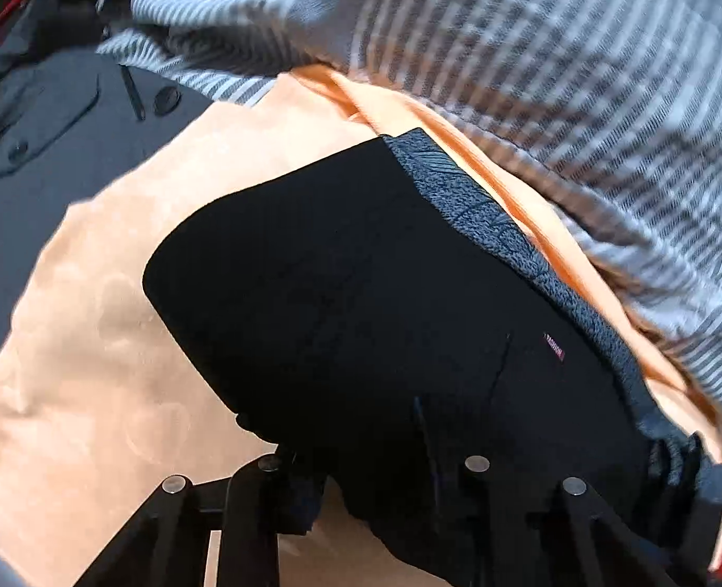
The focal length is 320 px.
| closer to camera (the orange cloth at x=94, y=338 vs the striped sheet at x=555, y=91) | orange cloth |
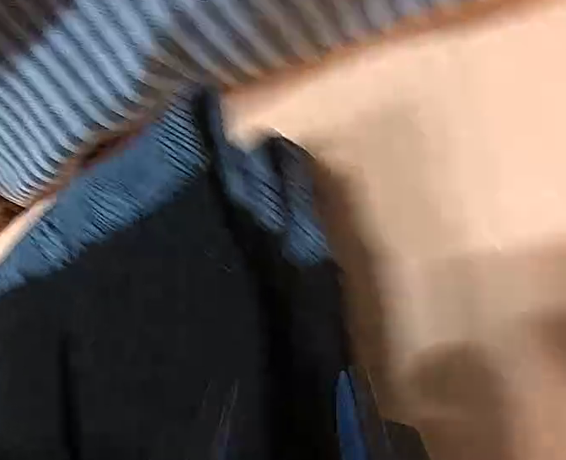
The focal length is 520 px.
| closer to camera (the spot at x=274, y=77 vs the pants at x=147, y=352) | pants at x=147, y=352 |
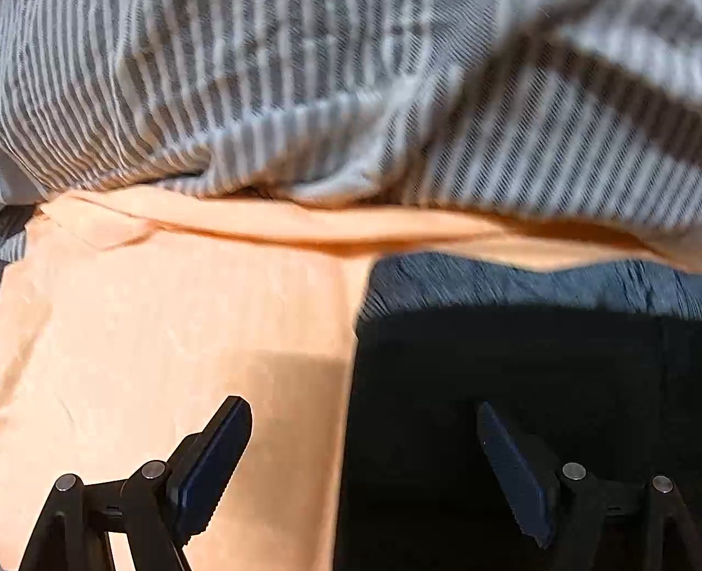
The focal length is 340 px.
| closer to camera (the spot at x=155, y=90 vs the peach sheet at x=168, y=330) | spot at x=155, y=90 |
